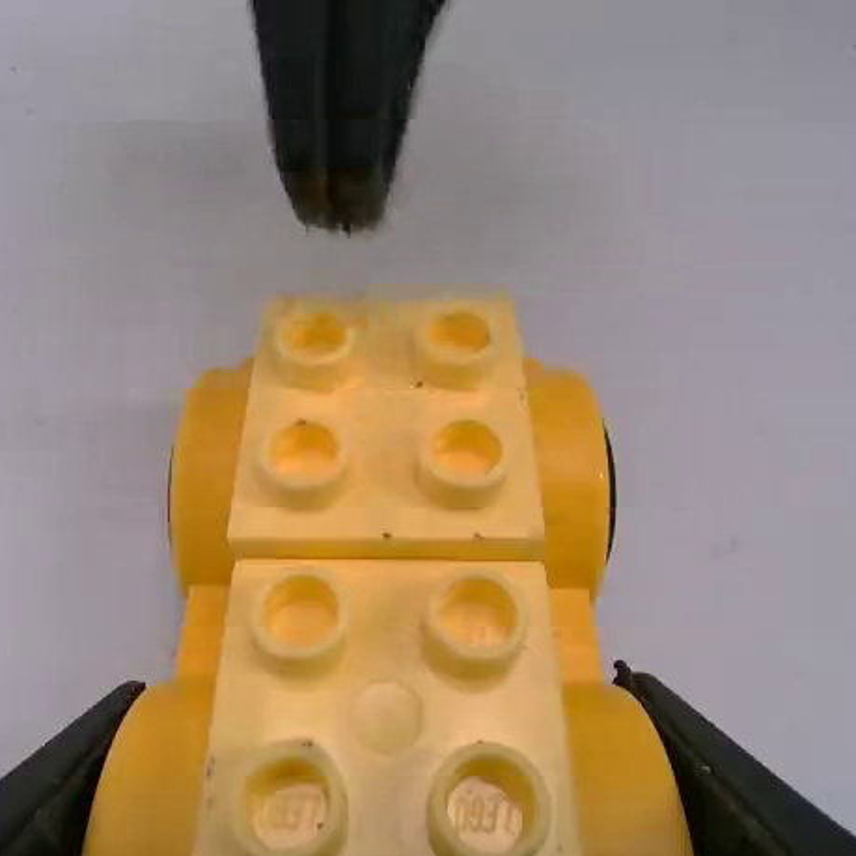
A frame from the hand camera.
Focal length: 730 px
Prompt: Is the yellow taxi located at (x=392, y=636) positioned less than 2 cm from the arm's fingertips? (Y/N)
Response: N

